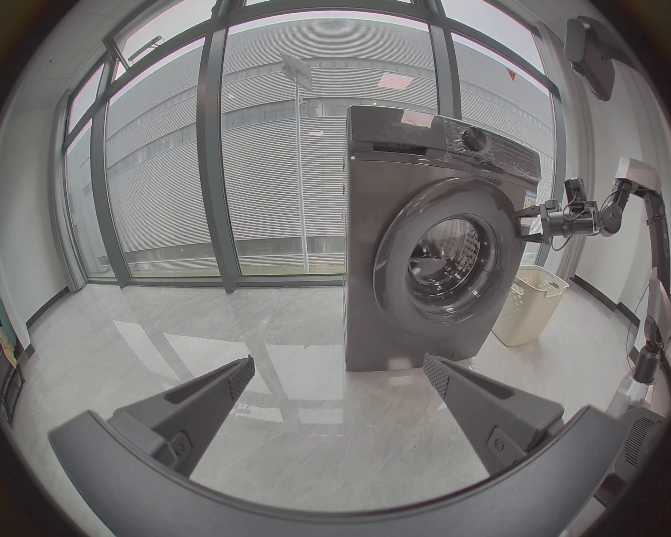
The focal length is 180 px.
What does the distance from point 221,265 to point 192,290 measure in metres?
0.426

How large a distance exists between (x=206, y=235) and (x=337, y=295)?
1036 millimetres

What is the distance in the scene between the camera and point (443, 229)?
1.356 ft

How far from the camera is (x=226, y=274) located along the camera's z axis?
111.9 cm

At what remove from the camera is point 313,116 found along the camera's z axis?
0.859 m

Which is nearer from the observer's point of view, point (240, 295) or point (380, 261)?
point (380, 261)

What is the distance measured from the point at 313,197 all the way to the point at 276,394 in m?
1.037

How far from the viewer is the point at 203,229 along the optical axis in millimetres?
1113

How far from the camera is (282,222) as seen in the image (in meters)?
1.139

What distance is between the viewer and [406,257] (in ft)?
1.379

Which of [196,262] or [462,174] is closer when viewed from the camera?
[462,174]

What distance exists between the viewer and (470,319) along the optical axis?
20.54 inches

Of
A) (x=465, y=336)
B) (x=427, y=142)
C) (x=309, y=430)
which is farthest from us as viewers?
(x=465, y=336)

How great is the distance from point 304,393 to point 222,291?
987 mm

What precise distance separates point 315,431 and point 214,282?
1.246 meters

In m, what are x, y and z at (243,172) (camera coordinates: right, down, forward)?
(-0.579, -0.596, 0.988)

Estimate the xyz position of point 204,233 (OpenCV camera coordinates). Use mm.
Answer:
(-939, -246, 1127)

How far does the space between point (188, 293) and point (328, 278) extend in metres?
1.094

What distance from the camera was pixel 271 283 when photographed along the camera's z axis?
1246mm

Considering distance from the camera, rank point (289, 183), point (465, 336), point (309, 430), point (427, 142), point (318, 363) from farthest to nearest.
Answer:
point (289, 183), point (318, 363), point (465, 336), point (309, 430), point (427, 142)

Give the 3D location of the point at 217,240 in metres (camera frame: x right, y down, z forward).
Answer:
(-0.739, -0.173, 1.017)

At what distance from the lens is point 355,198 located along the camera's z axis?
373 millimetres

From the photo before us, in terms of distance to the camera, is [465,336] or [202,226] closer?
[465,336]
